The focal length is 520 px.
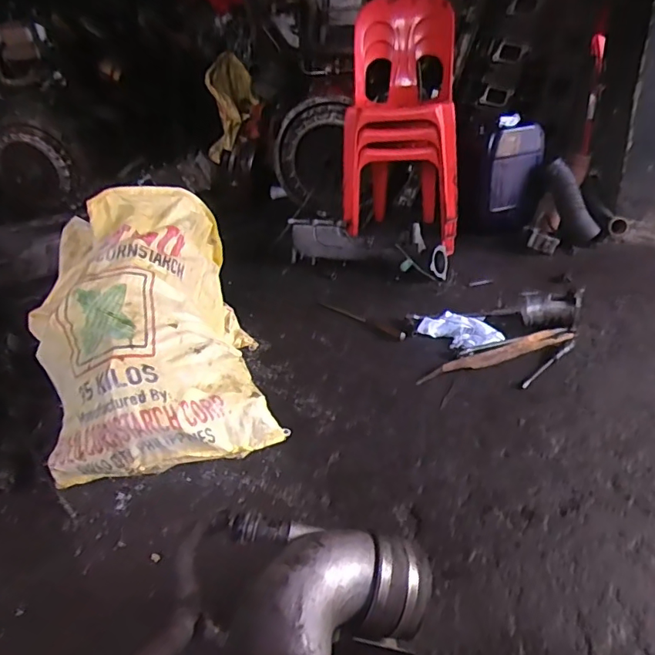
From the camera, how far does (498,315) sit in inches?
62.39

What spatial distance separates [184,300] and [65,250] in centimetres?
55.7

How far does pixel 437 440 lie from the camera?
1122 mm

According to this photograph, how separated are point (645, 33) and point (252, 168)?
69.87 inches

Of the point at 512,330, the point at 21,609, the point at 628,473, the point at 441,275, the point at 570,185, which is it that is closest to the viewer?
the point at 21,609

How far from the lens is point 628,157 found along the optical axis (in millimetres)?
2046

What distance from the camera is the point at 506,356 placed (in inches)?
54.02

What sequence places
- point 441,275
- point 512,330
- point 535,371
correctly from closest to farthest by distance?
point 535,371 < point 512,330 < point 441,275

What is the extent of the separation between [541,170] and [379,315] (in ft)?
3.54

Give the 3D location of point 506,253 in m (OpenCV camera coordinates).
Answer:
(0.712, -0.296, 2.052)

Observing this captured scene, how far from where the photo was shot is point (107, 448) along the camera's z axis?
103.3 centimetres

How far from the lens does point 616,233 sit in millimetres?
2064

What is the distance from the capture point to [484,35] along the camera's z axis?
7.162 ft

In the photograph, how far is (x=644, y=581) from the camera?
0.81 m

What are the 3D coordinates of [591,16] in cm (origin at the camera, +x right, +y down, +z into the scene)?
(108.8, -128.1, 212.7)

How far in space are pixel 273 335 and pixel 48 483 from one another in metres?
0.73

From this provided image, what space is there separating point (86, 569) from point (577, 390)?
3.681 feet

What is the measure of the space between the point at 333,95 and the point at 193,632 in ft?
7.41

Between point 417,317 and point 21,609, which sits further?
point 417,317

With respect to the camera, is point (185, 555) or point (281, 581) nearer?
point (281, 581)

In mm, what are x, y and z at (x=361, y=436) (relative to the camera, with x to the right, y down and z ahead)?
(74, 242, 1145)

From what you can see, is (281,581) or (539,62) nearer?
(281,581)

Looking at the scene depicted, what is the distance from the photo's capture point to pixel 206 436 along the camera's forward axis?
102.4 centimetres
